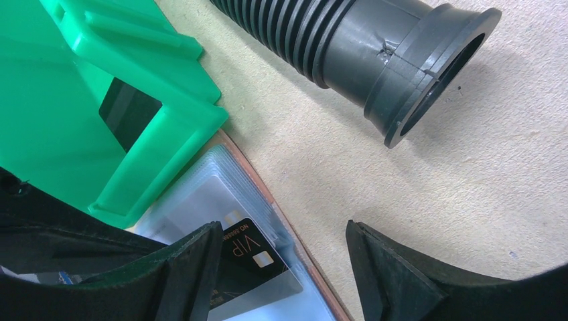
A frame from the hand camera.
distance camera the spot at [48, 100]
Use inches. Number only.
8.1
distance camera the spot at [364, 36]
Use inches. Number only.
3.7
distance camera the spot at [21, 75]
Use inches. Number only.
8.1
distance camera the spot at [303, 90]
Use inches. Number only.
6.1
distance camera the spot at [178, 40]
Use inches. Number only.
6.3
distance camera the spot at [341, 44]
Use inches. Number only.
3.8
